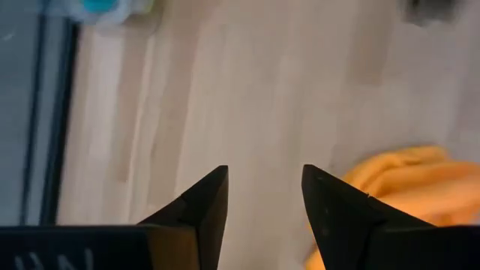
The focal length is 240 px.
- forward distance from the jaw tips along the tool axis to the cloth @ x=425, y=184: 16cm
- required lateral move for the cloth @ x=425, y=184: right
